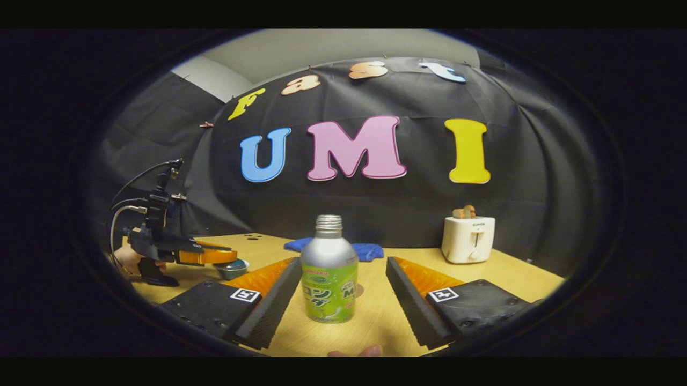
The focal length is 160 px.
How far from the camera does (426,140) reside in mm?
490

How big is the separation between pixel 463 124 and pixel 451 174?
0.911 feet

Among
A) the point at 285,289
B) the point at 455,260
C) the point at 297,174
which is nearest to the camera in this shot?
the point at 285,289

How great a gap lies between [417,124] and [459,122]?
20.6 cm

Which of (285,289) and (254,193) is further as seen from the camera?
(254,193)

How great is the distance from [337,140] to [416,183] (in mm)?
349

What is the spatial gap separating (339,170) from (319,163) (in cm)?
9.0

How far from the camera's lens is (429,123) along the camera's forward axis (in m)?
0.473

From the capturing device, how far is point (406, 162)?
0.527 m

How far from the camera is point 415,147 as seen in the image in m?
0.508

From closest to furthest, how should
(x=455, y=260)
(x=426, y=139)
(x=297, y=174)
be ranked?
(x=455, y=260) < (x=426, y=139) < (x=297, y=174)

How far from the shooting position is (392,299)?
0.789 feet

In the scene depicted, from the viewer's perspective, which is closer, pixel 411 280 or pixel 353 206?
pixel 411 280

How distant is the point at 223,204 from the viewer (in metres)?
0.704

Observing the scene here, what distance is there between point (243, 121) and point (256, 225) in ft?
2.206

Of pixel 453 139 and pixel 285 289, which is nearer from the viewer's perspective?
pixel 285 289

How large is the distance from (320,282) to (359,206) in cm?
45.8

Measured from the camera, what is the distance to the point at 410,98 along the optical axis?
1.573 ft

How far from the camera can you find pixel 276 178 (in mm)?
681

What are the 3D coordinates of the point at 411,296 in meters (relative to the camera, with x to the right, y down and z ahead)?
(0.041, 0.063, 0.076)

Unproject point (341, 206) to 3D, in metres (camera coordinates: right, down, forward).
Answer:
(-0.011, 0.003, 0.619)

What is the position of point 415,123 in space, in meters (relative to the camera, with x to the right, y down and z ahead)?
(0.272, -0.359, 0.492)

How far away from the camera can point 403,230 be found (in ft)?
1.861
